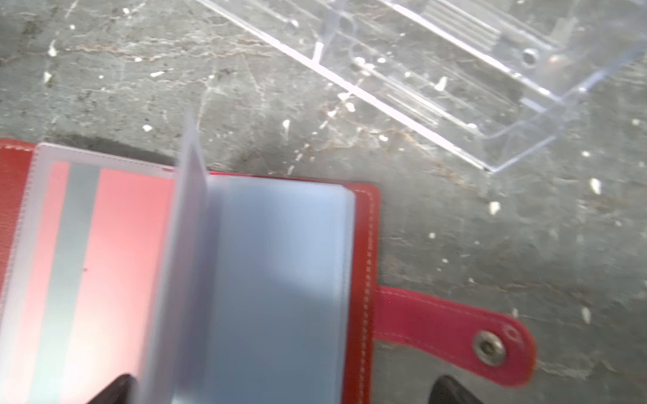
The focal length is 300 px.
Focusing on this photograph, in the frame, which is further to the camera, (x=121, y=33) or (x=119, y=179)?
(x=121, y=33)

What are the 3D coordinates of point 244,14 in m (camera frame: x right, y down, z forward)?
(-0.040, -0.087, 0.150)

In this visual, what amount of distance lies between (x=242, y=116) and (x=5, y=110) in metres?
0.11

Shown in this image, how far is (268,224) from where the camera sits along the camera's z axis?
10.9 centimetres

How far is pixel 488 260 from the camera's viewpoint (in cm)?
14.6

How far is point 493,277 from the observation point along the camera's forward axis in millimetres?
145

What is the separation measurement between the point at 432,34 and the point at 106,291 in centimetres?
18.7

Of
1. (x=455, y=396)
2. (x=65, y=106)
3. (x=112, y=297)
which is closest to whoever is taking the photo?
(x=455, y=396)

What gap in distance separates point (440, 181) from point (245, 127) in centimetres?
9.5

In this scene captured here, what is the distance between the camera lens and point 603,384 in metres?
0.14

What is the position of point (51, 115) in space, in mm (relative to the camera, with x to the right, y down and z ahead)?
(-129, -38, 129)

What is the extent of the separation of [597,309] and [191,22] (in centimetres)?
22.8

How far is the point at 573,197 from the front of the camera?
0.514 ft

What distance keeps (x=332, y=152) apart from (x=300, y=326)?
0.248 feet

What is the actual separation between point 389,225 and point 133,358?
0.12 meters

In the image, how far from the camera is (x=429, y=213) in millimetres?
146

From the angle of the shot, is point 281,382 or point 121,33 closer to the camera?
point 281,382

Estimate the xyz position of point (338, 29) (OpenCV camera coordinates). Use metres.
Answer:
(0.006, -0.080, 0.155)

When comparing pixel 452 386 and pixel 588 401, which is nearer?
pixel 452 386

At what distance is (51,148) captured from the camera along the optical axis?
11.6cm

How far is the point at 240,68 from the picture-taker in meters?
0.14

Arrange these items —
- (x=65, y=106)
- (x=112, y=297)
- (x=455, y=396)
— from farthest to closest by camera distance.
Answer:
(x=65, y=106) > (x=112, y=297) > (x=455, y=396)

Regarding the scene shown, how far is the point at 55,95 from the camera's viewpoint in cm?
13.1
